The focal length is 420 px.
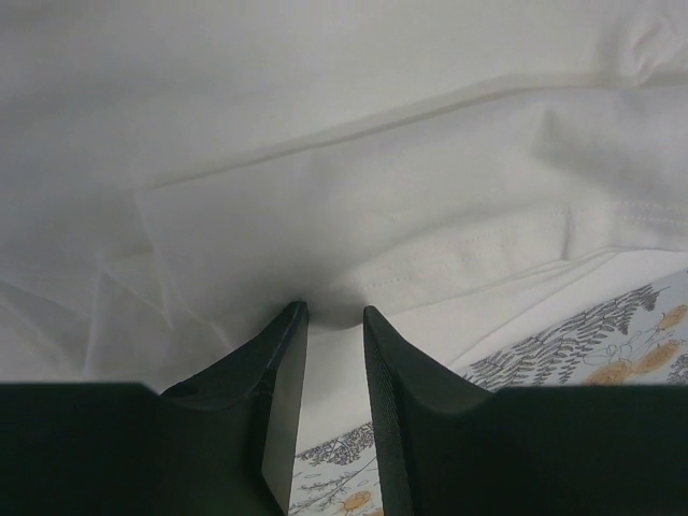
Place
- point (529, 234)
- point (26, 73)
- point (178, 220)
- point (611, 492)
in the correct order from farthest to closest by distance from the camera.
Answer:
point (529, 234) > point (178, 220) > point (26, 73) > point (611, 492)

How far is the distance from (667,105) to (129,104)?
0.15 metres

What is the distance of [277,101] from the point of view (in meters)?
0.11

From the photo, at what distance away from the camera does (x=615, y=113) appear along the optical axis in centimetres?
12.2

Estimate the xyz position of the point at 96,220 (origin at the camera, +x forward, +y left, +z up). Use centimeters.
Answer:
(11.6, 6.7, 1.1)

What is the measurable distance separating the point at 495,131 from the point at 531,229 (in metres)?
0.04

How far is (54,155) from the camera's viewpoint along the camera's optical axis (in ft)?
0.34

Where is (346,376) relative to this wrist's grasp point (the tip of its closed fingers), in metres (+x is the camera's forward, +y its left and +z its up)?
(0.026, -0.006, -0.030)

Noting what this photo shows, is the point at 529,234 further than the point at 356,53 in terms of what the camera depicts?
Yes

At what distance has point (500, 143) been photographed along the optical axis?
0.13m

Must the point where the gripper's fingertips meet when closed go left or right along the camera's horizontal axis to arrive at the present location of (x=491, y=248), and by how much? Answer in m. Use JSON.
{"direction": "right", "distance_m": 0.058}

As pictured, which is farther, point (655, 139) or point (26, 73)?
point (655, 139)

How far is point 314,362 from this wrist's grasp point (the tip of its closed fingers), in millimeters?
30

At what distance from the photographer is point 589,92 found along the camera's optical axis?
0.406 feet

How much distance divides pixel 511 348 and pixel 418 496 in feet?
0.56

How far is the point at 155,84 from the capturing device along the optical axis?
0.10 m

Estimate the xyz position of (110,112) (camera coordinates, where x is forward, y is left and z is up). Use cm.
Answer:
(10.3, 5.6, 3.7)

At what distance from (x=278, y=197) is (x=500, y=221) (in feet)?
0.26

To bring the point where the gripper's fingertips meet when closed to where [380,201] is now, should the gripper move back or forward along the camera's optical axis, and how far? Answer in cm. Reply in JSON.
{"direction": "back", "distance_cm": 1.9}

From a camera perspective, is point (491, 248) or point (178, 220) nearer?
point (178, 220)

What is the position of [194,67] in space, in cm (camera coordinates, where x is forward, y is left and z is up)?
(10.1, 3.4, 4.7)

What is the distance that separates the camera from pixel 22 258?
4.58 inches

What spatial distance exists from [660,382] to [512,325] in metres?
0.20

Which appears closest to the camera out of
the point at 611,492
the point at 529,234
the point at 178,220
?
the point at 611,492

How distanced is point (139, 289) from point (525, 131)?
5.05 inches

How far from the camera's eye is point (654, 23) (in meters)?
0.12

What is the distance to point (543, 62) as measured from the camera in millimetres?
125
